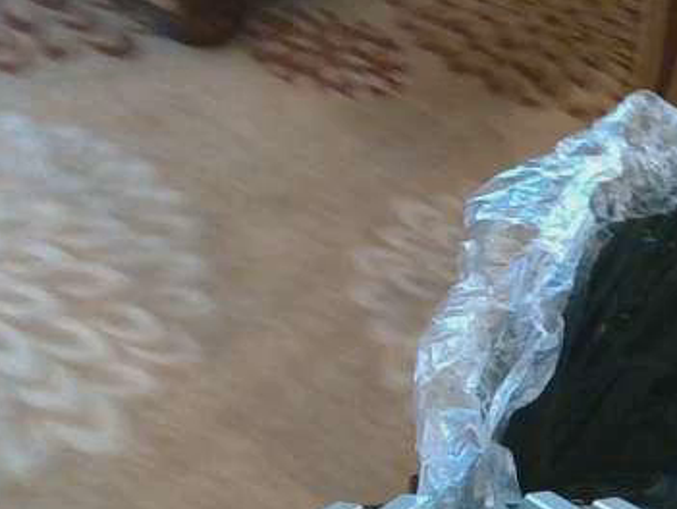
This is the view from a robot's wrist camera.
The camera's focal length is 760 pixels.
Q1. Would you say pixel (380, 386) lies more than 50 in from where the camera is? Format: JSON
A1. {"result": false}

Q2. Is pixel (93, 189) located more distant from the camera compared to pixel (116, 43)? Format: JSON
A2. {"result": false}

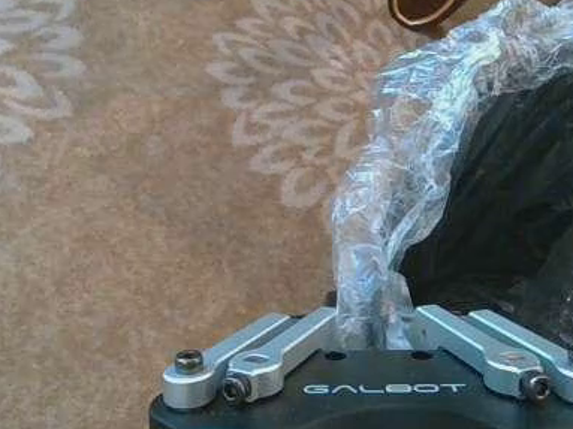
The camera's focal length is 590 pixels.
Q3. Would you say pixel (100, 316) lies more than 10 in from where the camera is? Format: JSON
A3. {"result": true}

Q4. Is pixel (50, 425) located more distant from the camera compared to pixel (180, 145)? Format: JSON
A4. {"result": false}

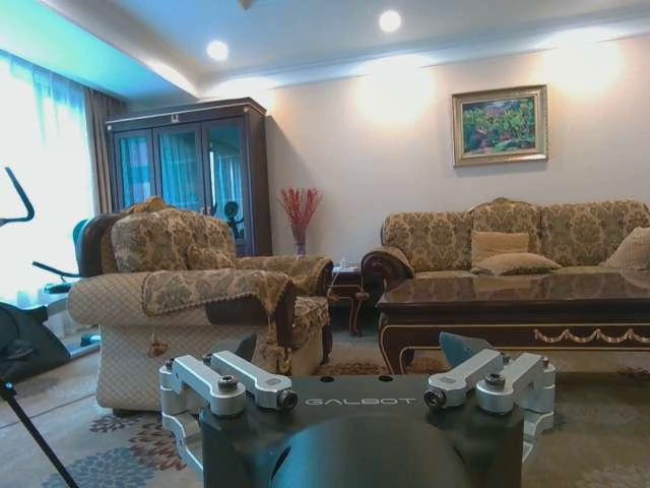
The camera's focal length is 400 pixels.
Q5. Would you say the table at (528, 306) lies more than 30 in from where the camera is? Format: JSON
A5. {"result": true}

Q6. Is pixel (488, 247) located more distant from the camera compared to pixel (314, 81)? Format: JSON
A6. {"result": false}

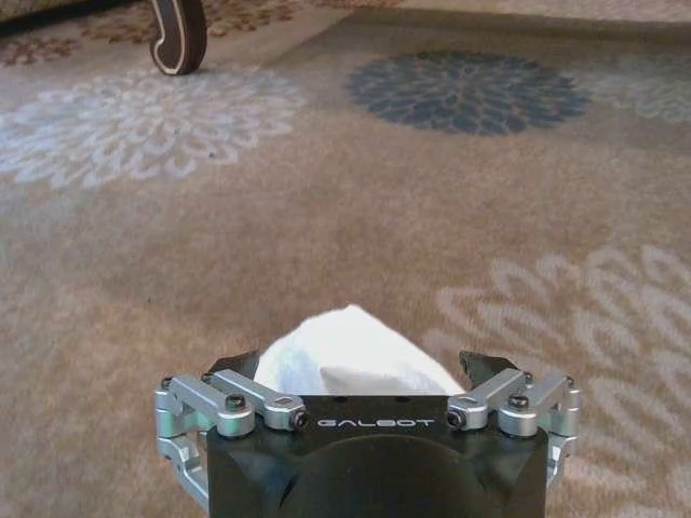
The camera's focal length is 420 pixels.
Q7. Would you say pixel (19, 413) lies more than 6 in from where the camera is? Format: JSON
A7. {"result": true}

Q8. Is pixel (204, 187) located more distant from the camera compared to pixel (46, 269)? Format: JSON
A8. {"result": true}

